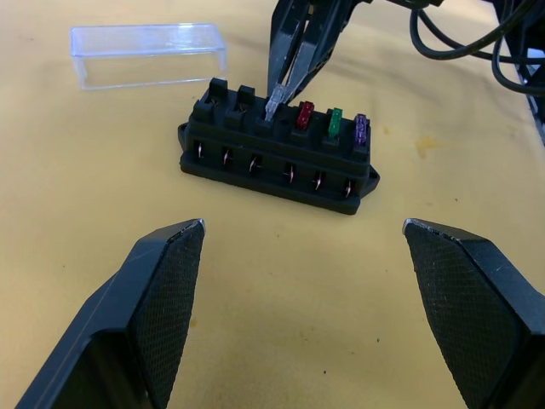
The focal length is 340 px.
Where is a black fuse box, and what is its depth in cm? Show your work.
Position in the image: (307, 166)
Endpoints: (187, 121), (376, 172)
Span in the image = sqrt((376 - 187)^2 + (172 - 121)^2) = 196 px
True span ≈ 10.6 cm
Depth = focal length * true span / span in the image = 340 * 10.6 / 196 = 18.4 cm
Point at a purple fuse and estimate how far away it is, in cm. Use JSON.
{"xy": [360, 132], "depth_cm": 17.4}
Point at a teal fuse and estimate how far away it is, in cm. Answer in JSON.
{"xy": [337, 112], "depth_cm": 17.8}
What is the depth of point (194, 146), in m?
0.175
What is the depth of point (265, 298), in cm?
14.1
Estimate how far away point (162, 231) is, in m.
0.087
